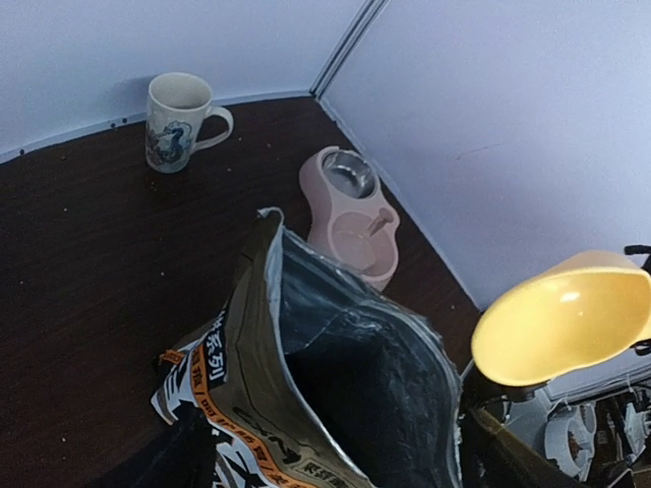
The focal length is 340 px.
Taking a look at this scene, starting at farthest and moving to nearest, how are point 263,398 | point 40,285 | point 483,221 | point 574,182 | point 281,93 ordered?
point 281,93 → point 483,221 → point 574,182 → point 40,285 → point 263,398

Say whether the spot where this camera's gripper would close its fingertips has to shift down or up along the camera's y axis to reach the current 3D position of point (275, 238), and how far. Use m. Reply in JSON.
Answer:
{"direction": "up", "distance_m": 0.060}

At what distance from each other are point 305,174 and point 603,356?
1.848 feet

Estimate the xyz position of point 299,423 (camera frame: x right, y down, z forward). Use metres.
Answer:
(-0.013, 0.064, 0.118)

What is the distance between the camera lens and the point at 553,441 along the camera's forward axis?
58.4 cm

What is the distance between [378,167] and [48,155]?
2.312ft

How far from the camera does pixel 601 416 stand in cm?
87.0

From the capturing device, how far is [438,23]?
57.2 centimetres

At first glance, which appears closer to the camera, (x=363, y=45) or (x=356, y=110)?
(x=363, y=45)

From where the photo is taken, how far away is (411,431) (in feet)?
0.624

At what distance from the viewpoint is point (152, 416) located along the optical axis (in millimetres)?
329

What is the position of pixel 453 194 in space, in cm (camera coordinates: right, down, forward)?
(26.2, -13.1, 71.6)

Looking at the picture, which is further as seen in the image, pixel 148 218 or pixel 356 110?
pixel 356 110

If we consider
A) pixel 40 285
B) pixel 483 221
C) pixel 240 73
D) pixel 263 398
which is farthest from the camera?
pixel 483 221

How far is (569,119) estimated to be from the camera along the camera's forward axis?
0.489m

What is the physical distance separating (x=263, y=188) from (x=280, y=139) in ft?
0.473

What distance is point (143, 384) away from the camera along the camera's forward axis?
342 mm

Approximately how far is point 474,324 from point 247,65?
71.6cm

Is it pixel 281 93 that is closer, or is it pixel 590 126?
pixel 590 126

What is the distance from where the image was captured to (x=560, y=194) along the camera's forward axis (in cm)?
55.3

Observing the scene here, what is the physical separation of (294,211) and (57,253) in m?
0.385

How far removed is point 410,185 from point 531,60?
1.301ft

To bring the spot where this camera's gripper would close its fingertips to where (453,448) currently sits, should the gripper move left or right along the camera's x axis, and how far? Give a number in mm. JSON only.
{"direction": "right", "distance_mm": 62}

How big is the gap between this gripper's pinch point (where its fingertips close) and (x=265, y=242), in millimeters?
85

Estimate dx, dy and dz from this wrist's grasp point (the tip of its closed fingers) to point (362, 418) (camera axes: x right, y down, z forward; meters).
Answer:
(0.019, 0.065, 0.133)

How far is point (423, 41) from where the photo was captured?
2.006 ft

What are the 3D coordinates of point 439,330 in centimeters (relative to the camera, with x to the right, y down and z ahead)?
(20.0, 14.5, 61.8)
